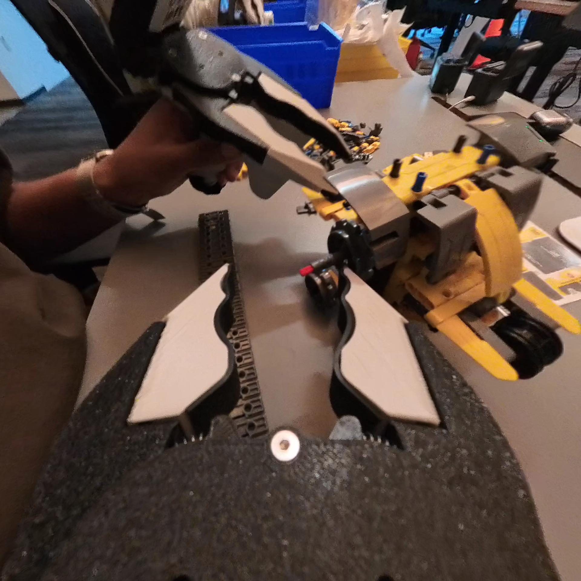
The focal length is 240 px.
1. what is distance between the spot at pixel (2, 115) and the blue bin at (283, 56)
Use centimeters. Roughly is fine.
~383 centimeters
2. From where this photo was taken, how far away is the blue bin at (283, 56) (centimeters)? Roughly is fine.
~44 centimeters
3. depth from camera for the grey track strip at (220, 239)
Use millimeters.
~276 millimeters
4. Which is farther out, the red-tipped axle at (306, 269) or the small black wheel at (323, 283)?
The small black wheel
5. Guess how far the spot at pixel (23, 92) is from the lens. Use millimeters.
~2628 millimeters
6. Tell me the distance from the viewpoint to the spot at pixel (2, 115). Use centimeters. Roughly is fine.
~249 centimeters
